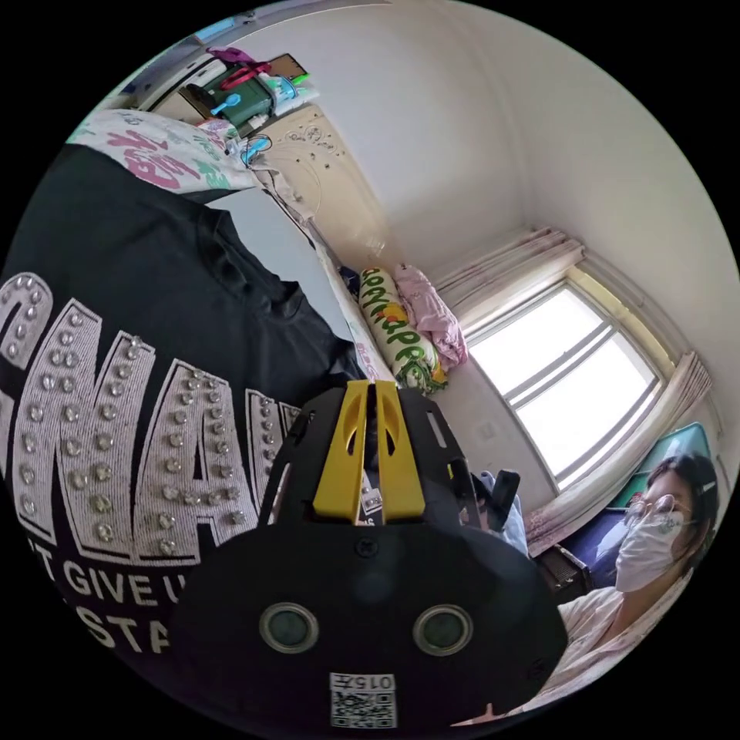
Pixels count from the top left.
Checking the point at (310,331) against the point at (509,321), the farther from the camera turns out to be the point at (509,321).
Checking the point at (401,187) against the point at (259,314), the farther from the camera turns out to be the point at (401,187).
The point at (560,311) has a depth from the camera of 1.68 m.
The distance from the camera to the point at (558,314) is 1.67 m.
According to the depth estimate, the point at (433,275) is 2.13 m from the camera.
